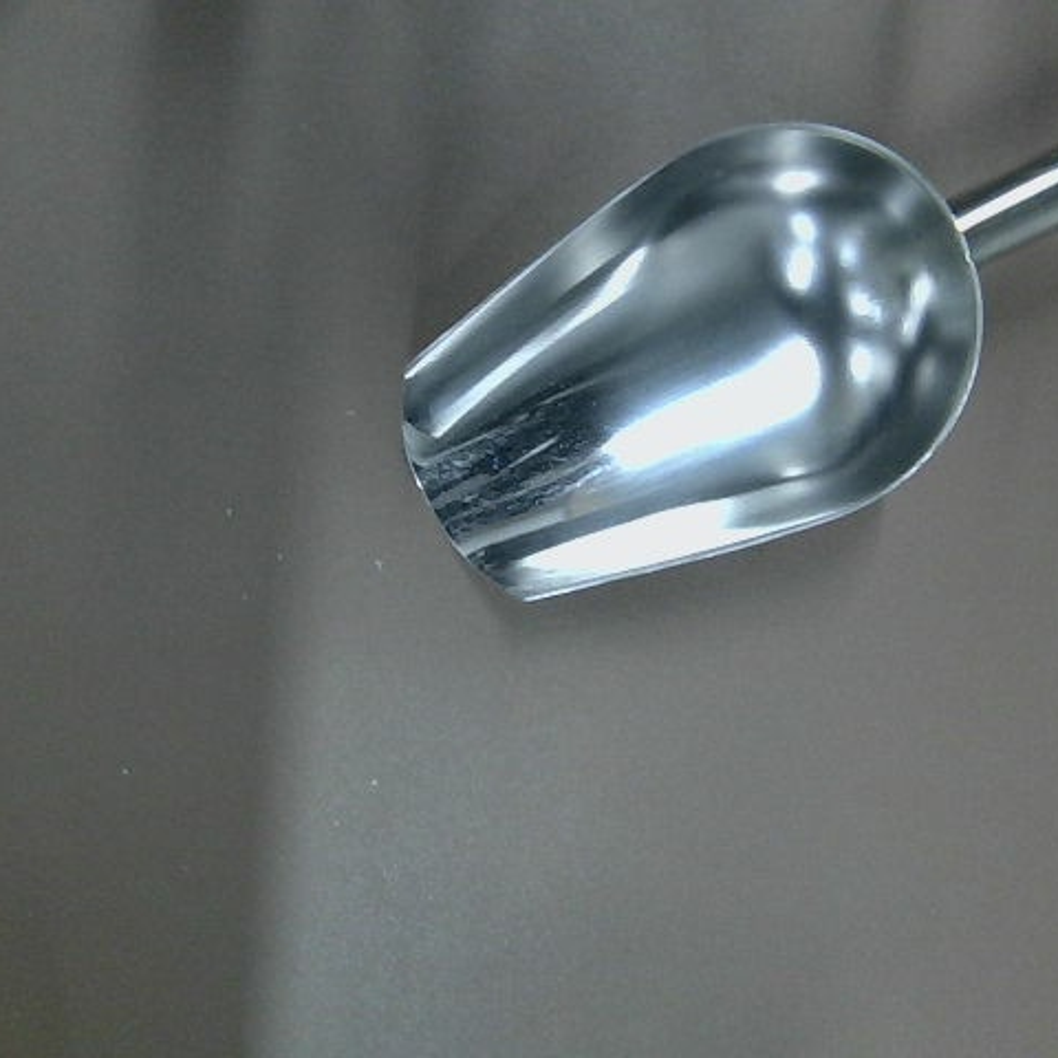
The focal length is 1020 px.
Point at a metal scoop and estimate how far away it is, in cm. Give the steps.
Location: (702, 455)
Edge pixels: (771, 126), (892, 488)
Apparent size = sqrt((892 - 771)**2 + (488 - 126)**2) = 382 px
Real size ~ 9.2 cm
Depth = focal length * real size / apparent size = 1020 * 9.2 / 382 = 24.6 cm
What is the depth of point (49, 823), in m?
0.29
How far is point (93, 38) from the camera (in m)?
0.27
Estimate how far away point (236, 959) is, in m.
0.29
